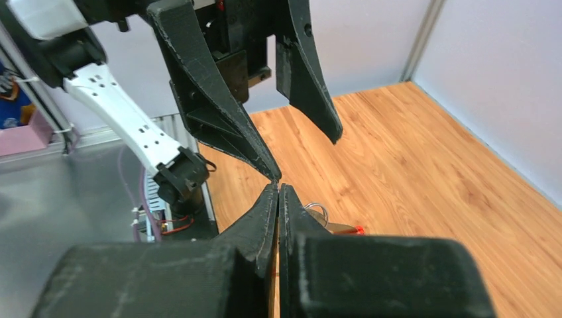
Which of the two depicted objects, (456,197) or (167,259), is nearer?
(167,259)

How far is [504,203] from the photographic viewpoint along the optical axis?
0.619 metres

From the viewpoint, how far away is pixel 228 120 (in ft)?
0.574

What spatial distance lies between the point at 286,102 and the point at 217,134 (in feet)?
2.197

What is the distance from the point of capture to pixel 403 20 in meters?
0.809

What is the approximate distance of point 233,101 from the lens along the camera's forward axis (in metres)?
0.172

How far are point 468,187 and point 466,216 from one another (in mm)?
86

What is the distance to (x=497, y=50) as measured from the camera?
2.234 feet

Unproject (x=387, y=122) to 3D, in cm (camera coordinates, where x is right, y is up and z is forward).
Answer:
(30.3, 9.6, 78.7)

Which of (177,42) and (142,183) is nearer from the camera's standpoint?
(177,42)

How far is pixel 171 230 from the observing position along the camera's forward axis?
55.1 cm

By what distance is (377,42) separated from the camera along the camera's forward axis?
0.835 meters

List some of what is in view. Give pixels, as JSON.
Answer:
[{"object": "ring", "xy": [319, 209]}]

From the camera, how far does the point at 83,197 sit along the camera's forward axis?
1.965ft

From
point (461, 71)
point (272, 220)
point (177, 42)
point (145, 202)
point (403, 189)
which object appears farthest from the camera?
point (461, 71)

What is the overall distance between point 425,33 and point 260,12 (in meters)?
0.839

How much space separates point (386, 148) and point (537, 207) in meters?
0.338

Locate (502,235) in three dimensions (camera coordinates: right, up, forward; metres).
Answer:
(0.452, -0.157, 0.567)
